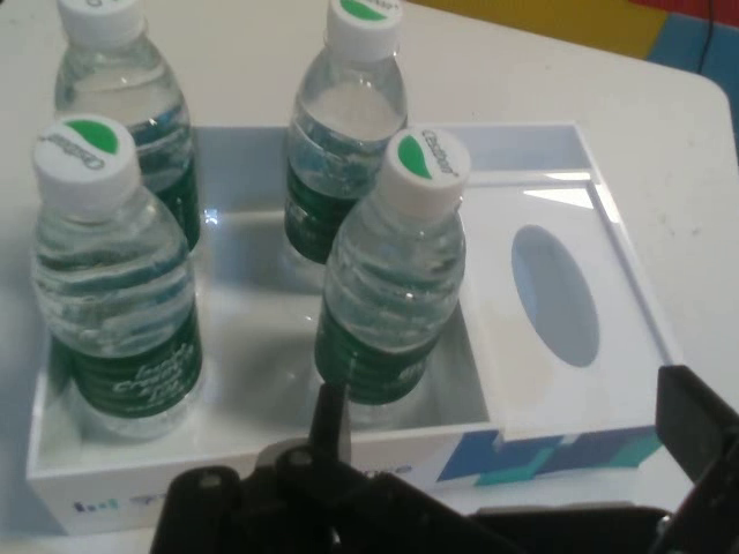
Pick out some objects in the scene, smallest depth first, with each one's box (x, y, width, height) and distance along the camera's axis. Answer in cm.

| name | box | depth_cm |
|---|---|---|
| clear plastic water bottle | [32, 114, 170, 323] | 25.7 |
| clear plastic water bottle | [314, 128, 156, 279] | 27.6 |
| clear plastic water bottle | [55, 0, 145, 249] | 29.3 |
| clear plastic water bottle | [285, 0, 121, 264] | 31.8 |
| white storage box | [28, 125, 651, 408] | 35.6 |

